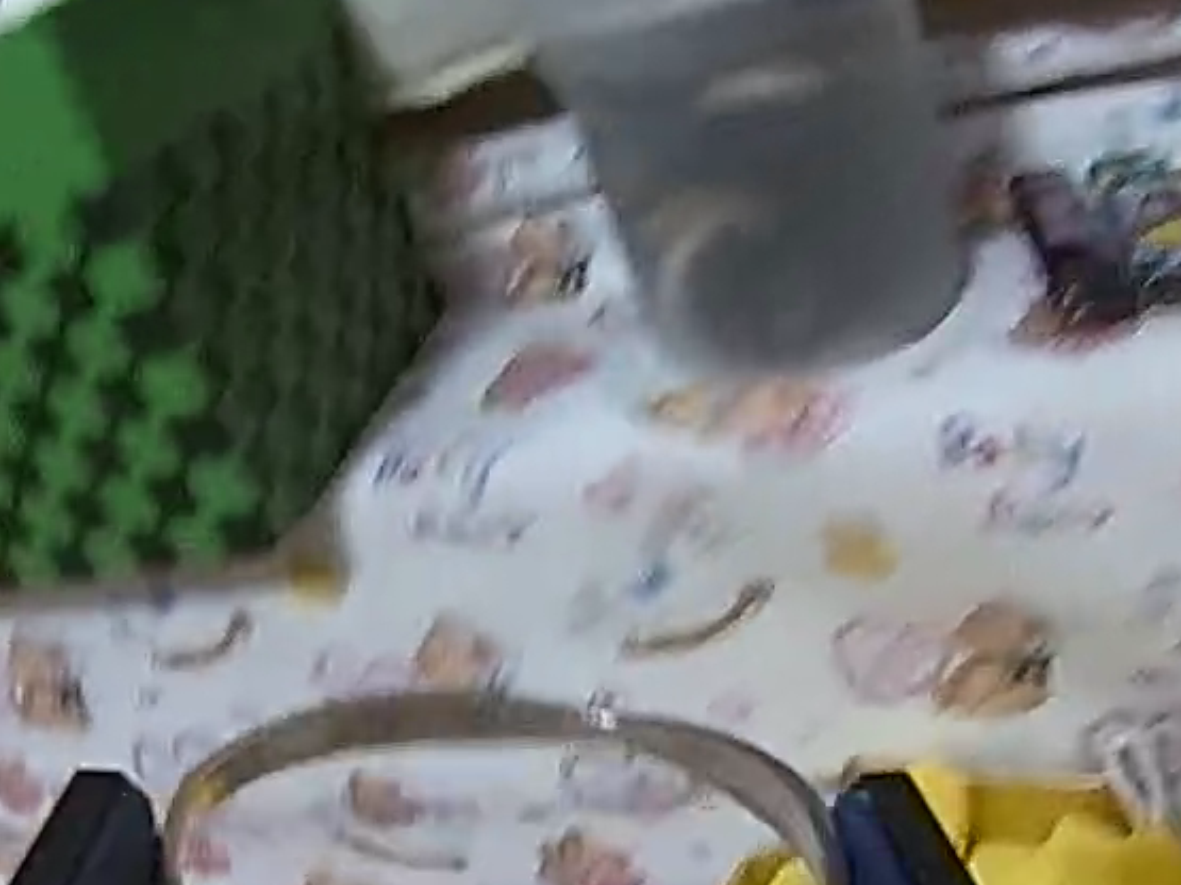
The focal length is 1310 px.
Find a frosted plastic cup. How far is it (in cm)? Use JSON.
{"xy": [743, 71], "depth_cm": 25.2}
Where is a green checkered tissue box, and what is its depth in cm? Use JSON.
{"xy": [71, 311], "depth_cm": 27.0}
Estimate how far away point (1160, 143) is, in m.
0.307
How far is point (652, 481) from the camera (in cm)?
28.4
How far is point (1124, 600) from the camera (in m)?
0.256
